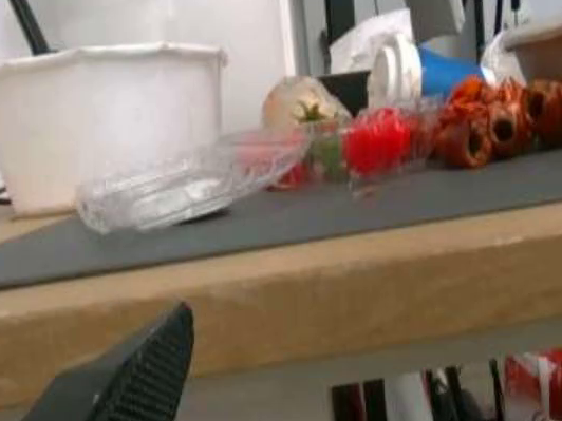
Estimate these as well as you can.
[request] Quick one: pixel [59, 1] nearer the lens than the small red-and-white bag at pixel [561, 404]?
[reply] Yes
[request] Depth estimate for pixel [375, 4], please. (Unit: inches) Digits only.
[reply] 102.6
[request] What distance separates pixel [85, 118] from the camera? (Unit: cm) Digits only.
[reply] 45.0
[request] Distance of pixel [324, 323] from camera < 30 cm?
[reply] Yes
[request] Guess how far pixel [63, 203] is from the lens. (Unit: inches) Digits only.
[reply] 18.4
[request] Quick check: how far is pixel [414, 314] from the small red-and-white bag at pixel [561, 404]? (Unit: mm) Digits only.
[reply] 1341
